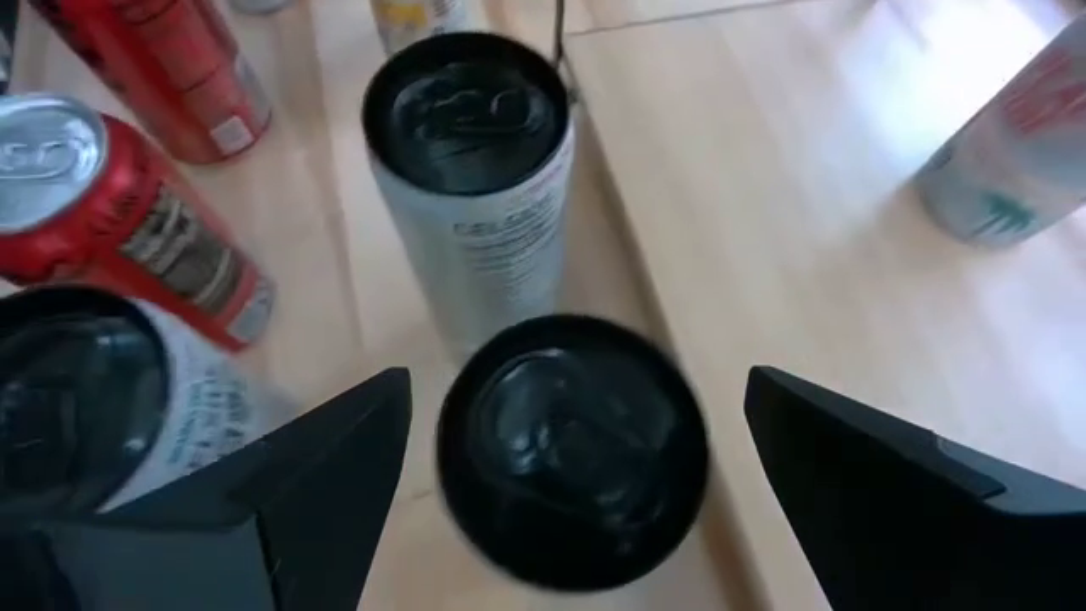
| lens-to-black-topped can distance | 4.3 inches. |
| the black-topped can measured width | 2.1 inches. |
